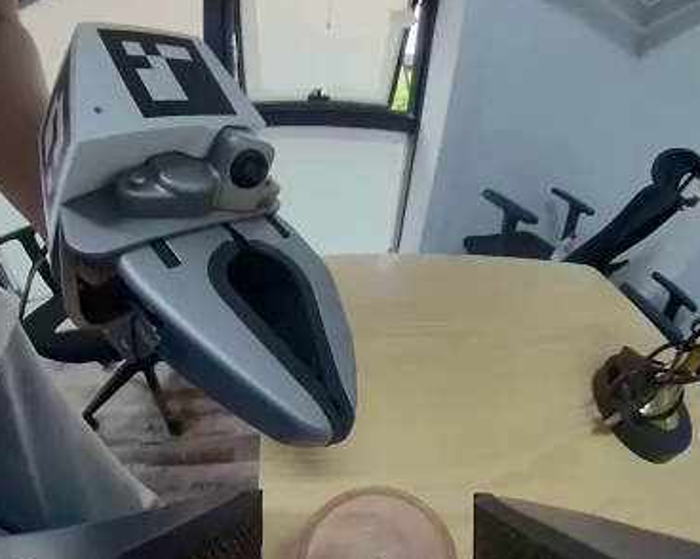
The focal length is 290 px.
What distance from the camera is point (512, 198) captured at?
53.51 inches

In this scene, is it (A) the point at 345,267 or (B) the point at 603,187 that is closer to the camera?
(A) the point at 345,267

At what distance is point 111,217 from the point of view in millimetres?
112

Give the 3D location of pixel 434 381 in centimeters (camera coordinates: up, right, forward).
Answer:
(-9.0, 7.8, 24.3)

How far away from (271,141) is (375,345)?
1383mm

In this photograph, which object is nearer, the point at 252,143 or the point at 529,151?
the point at 252,143

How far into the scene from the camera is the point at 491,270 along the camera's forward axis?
1.416 ft

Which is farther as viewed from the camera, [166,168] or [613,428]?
[613,428]

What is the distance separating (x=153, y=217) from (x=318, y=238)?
5.050ft

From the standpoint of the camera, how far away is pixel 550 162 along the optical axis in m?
1.267

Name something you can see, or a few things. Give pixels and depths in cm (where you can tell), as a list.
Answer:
- lamp (645, 390)
- tabletop (508, 348): 28.3 cm

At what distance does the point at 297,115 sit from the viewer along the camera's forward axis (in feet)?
4.336

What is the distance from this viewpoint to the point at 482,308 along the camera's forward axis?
34.4 cm

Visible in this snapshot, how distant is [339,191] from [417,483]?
59.17 inches

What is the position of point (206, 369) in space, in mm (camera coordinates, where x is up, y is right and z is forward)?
(-34, -58, 105)

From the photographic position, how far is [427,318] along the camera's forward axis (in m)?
0.321

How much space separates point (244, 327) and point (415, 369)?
187 millimetres

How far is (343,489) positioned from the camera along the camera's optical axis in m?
0.159
